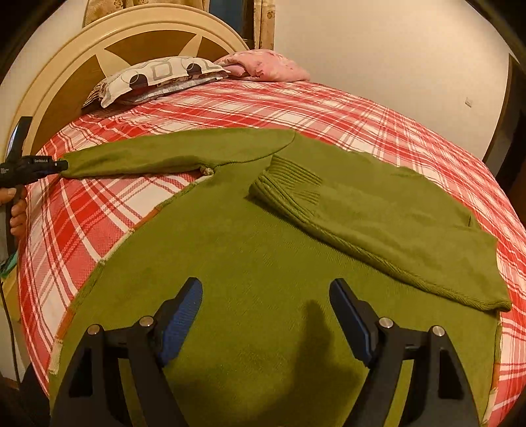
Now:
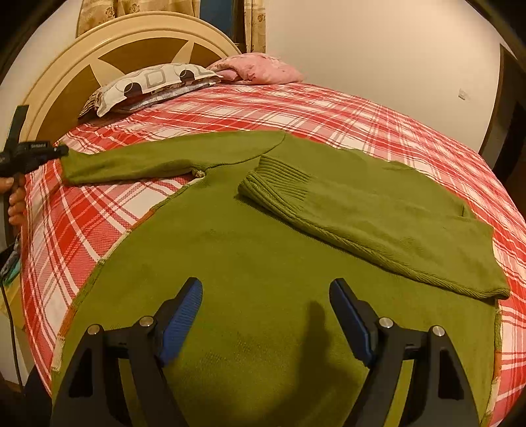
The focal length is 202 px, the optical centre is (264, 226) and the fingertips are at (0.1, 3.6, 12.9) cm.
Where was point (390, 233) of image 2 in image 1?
[399, 241]
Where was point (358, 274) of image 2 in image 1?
[369, 282]
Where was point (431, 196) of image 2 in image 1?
[438, 205]
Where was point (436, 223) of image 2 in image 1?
[442, 232]
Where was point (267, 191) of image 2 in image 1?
[280, 193]
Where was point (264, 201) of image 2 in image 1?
[276, 203]
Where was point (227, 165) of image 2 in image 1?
[237, 164]
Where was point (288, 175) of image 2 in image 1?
[300, 176]
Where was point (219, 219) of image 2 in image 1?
[228, 221]
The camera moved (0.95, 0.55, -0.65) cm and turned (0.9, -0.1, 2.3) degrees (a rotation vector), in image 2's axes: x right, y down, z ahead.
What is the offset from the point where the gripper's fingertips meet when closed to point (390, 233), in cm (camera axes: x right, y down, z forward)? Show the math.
In image 1: (399, 241)
Lens distortion: too large to triangulate
Depth by eye ≈ 16.8 cm
Right of the camera ≈ 12.2 cm
Down from the camera ≈ 0.7 cm
Offset = (right, down, depth) − fingertips = (12.2, 0.7, 16.8) − (0.1, 3.6, 12.9) = (12.1, -2.9, 3.9) cm
Between the fingers? no
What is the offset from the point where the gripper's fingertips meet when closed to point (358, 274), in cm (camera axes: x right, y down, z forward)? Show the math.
In image 1: (369, 282)
Lens distortion: too large to triangulate
Depth by eye ≈ 14.6 cm
Right of the camera ≈ 7.5 cm
Down from the camera ≈ 3.8 cm
Offset = (right, down, depth) − fingertips = (7.5, 3.8, 14.6) − (0.1, 3.6, 12.9) = (7.4, 0.2, 1.7) cm
Between the fingers? no
